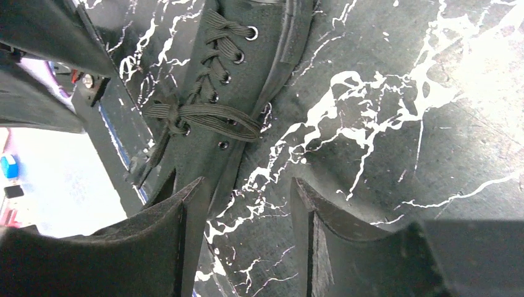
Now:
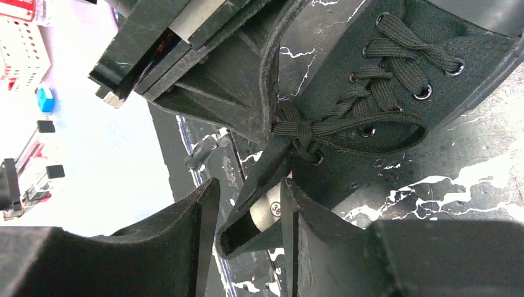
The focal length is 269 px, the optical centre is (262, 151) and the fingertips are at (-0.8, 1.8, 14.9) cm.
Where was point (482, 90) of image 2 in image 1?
[284, 45]
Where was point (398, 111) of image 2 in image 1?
[228, 76]
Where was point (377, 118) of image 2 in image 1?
[216, 86]
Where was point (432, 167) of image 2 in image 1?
[290, 118]
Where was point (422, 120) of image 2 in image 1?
[247, 78]
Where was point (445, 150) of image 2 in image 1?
[294, 102]
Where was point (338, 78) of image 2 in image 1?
[197, 67]
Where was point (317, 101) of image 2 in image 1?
[188, 87]
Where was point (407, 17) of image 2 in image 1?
[222, 8]
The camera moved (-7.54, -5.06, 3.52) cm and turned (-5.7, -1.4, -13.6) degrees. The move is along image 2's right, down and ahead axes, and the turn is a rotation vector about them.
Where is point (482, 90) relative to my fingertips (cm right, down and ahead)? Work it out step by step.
Same point in image 1: (284, 45)
Lens distortion: small
Without the rotation = (284, 45) rotated by (5.7, 1.4, 13.6) degrees = (320, 22)
Parallax in x = 320 - 482 = -162 px
Pixels from centre = 320 - 262 = 58 px
Depth = (focal length * move right - pixels from centre * move ahead) / parallax = (269 * (-7.54) - 58 * 3.52) / (-162) = (-2028.26 - 204.16) / (-162) = -2232.42 / (-162) = 13.8 cm
Right of the camera ~ 11.5 cm
Down from the camera ~ -3.2 cm
From the fingertips = (right, down, depth) - fingertips = (11.5, -3.2, 13.8) - (-0.8, 1.8, 14.9) = (12.3, -5.0, -1.1) cm
Between the fingers? no
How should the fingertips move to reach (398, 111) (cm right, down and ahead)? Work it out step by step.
Same point in image 1: (228, 76)
Lens distortion: small
Without the rotation = (228, 76) rotated by (5.7, 1.4, 13.6) degrees = (256, 41)
Parallax in x = 256 - 398 = -142 px
Pixels from centre = 256 - 262 = -6 px
Depth = (focal length * move right - pixels from centre * move ahead) / parallax = (269 * (-7.54) - (-6) * 3.52) / (-142) = (-2028.26 - (-21.12)) / (-142) = -2007.14 / (-142) = 14.1 cm
Right of the camera = (x - centre x) * depth / focal length = (398 - 262) * 14.1 / 269 = 7.1 cm
Down from the camera = (y - centre y) * depth / focal length = (111 - 151) * 14.1 / 269 = -2.1 cm
From the fingertips = (right, down, depth) - fingertips = (7.1, -2.1, 14.1) - (-0.8, 1.8, 14.9) = (7.9, -3.9, -0.8) cm
Between the fingers? no
